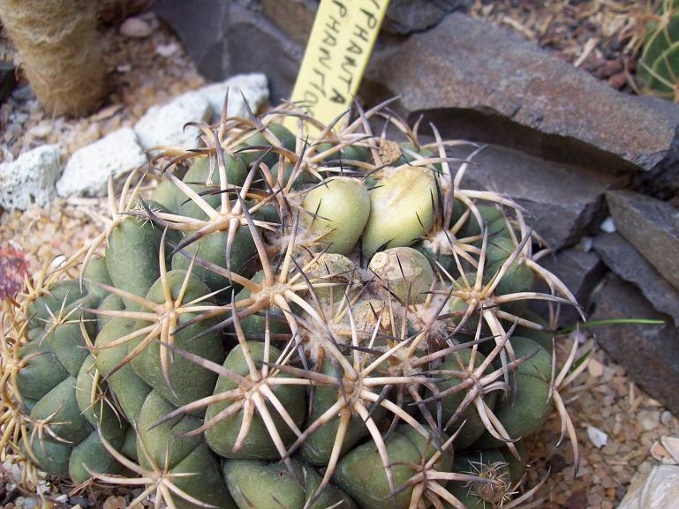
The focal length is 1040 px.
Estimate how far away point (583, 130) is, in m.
0.560
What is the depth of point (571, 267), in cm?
57.6
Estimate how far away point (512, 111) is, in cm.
57.6
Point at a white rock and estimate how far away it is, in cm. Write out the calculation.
Location: (101, 164)
Edges: (56, 191), (136, 141)
Size in pixels = √((136 - 56)² + (191 - 141)²) = 94 px
Physical size ≈ 5.5 cm
Distance = focal length · physical size / size in pixels = 1040 · 5.5 / 94 = 60.9 cm
